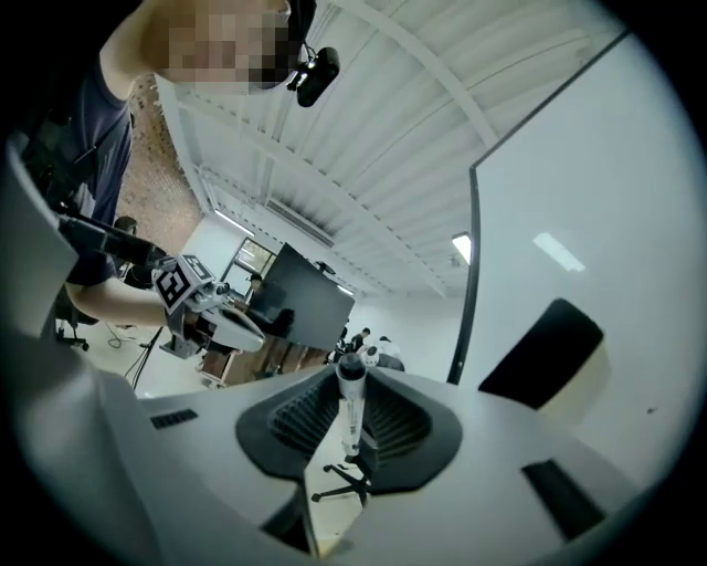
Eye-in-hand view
Distance from the spot at (287, 273) to the marker at pixel (350, 400)? [centimeters]
Answer: 134 cm.
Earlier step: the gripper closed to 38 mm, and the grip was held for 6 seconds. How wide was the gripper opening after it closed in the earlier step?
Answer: The gripper had closed to 38 mm.
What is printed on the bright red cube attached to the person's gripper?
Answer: The cube is white, with black square patterns.
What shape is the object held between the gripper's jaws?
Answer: It is a long, thin cylinder.
Please tell me whether the marker at pixel (350, 400) or the spot at (327, 296) is farther from the camera.
Answer: The spot at (327, 296).
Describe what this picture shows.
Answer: A fisheye view from a gripper holding a white and grey pen-like object in a room with a white beamed ceiling, with a person on the left using another gripper and a large white board on the right.
